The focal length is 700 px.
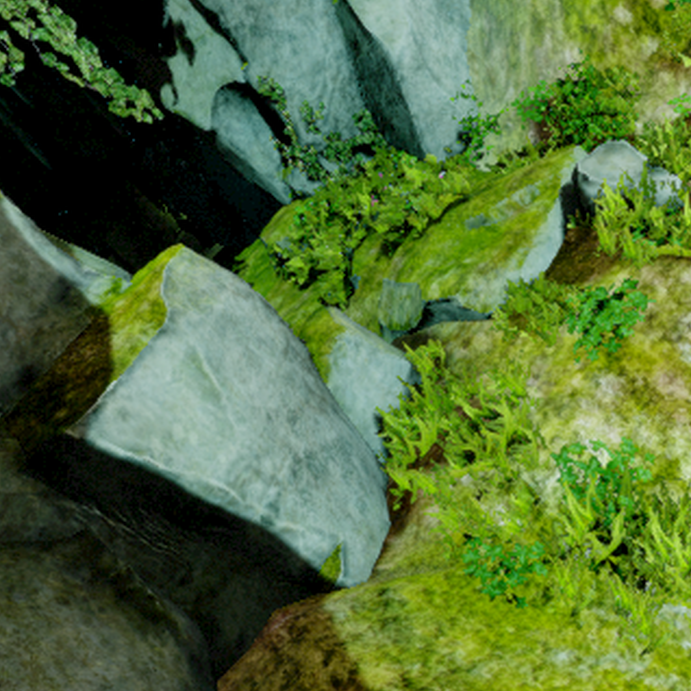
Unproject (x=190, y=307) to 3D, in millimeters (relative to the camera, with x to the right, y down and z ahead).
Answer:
(-980, -265, 4422)

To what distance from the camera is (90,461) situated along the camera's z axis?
3.77m

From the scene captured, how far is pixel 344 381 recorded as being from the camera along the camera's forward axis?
6121 millimetres

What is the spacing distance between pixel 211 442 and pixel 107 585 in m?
0.89

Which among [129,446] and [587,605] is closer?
[129,446]

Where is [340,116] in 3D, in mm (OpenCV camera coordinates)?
(-86, -3562, 10324)

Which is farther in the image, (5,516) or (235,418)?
(235,418)

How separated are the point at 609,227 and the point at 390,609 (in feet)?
11.4

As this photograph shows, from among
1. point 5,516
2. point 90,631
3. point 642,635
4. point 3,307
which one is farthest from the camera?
point 3,307

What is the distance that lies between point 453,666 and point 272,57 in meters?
8.70

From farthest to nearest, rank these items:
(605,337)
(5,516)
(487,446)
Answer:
(605,337) → (487,446) → (5,516)

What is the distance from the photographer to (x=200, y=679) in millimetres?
3551

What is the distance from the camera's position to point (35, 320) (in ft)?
14.3

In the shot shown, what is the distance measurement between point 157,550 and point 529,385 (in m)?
2.93

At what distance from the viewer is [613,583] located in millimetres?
4258

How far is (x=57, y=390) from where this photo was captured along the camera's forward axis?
409 cm

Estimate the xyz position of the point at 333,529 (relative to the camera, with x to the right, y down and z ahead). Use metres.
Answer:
(-0.07, 1.14, 4.68)

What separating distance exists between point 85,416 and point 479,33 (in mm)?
8127

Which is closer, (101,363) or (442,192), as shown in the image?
(101,363)

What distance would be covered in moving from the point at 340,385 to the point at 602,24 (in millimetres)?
5774

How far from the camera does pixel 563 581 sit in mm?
4234

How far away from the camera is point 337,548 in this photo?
4647 mm

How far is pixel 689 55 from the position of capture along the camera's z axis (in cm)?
762
